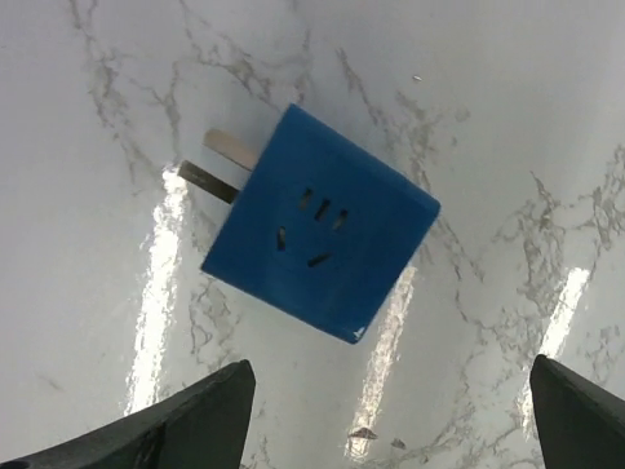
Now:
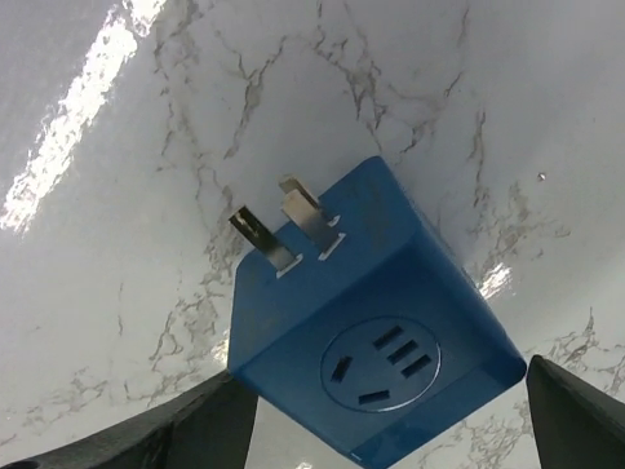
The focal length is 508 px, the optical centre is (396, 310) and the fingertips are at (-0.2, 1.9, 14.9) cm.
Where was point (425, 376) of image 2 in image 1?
[352, 228]
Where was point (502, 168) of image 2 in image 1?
[380, 85]
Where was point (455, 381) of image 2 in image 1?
[378, 230]
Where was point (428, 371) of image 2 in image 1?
[351, 223]
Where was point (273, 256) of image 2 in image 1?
[234, 201]
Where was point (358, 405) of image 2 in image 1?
[309, 268]
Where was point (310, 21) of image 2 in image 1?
[186, 43]
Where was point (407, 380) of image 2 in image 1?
[340, 235]
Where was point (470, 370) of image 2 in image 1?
[387, 218]
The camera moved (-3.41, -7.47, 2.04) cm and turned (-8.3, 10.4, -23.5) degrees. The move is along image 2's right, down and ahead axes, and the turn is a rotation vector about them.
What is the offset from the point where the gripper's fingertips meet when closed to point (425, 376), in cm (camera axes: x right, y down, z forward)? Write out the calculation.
In image 1: (352, 228)
Lens distortion: small
With the camera's turn undone = (352, 228) rotated by (8.3, -10.4, 23.5) degrees = (311, 118)
Parallax in y = 118 - 376 = -258 px
Pixels from centre = 118 - 310 = -192 px
Depth = (focal length * move down - pixels from centre * move ahead) / parallax = (508 * (-7.47) - (-192) * 2.04) / (-258) = (-3794.76 - (-391.68)) / (-258) = -3403.08 / (-258) = 13.2 cm
Right of the camera = (x - centre x) * depth / focal length = (425 - 396) * 13.2 / 508 = 0.8 cm
Down from the camera = (y - centre y) * depth / focal length = (376 - 310) * 13.2 / 508 = 1.7 cm
Offset = (right, down, depth) - fingertips = (0.8, 1.7, 13.2) - (-0.2, 1.9, 14.9) = (1.0, -0.2, -1.7) cm
Would the fingertips close on that exact spot? maybe
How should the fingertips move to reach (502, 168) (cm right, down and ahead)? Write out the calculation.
In image 1: (380, 85)
Lens distortion: small
With the camera's turn undone = (380, 85) rotated by (8.3, -10.4, 23.5) degrees = (400, -15)
Parallax in y = -15 - 168 = -183 px
Pixels from centre = -15 - 310 = -325 px
Depth = (focal length * move down - pixels from centre * move ahead) / parallax = (508 * (-7.47) - (-325) * 2.04) / (-183) = (-3794.76 - (-663)) / (-183) = -3131.76 / (-183) = 17.1 cm
Right of the camera = (x - centre x) * depth / focal length = (502 - 396) * 17.1 / 508 = 3.6 cm
Down from the camera = (y - centre y) * depth / focal length = (168 - 310) * 17.1 / 508 = -4.8 cm
Offset = (right, down, depth) - fingertips = (3.6, -4.8, 17.1) - (-0.2, 1.9, 14.9) = (3.8, -6.7, 2.2) cm
Would the fingertips close on that exact spot? no
